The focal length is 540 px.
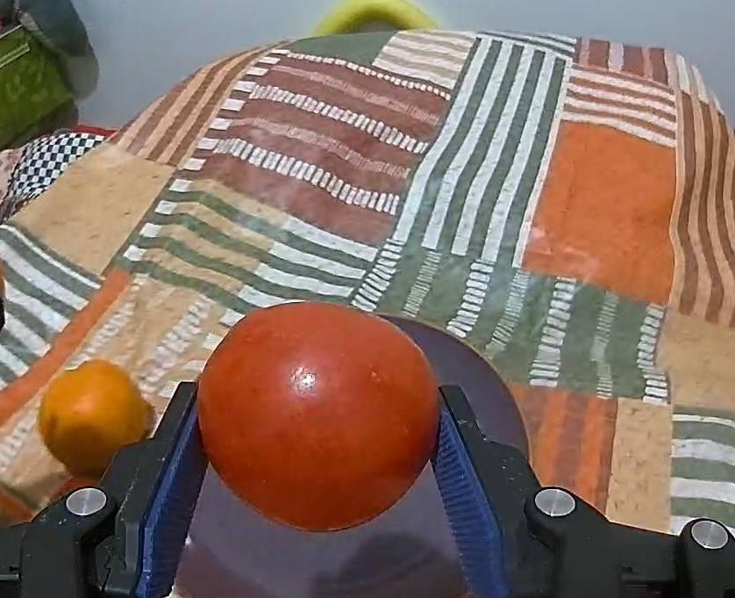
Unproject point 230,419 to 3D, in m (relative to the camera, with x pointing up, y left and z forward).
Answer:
(-0.022, 0.025, 0.097)

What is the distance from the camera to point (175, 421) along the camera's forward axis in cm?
9.8

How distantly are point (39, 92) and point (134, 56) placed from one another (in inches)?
12.18

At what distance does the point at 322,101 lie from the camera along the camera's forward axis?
18.29 inches

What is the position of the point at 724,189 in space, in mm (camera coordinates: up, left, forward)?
(97, -343, 428)

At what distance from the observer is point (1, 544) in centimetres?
6.4

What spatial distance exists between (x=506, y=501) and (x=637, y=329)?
319mm

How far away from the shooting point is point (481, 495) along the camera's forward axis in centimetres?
8.3

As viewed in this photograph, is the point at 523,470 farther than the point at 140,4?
No

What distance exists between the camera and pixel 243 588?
219mm

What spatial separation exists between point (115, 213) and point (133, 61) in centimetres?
120.8

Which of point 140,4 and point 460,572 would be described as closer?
point 460,572

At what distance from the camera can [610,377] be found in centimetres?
29.5

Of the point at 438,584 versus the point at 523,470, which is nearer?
the point at 523,470

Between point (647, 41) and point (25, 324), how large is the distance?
49.95 inches

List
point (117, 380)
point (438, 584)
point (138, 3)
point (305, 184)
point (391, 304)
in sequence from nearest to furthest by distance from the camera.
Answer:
1. point (438, 584)
2. point (117, 380)
3. point (391, 304)
4. point (305, 184)
5. point (138, 3)

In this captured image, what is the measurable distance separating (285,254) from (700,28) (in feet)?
3.73

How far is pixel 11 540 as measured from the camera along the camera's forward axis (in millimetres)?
66

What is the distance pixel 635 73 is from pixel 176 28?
121.4 cm

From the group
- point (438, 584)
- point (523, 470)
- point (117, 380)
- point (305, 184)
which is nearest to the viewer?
point (523, 470)

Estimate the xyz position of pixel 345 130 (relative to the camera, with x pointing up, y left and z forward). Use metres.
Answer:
(0.144, 0.018, 0.452)

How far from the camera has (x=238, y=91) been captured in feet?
1.57

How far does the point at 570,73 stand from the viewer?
1.628 feet
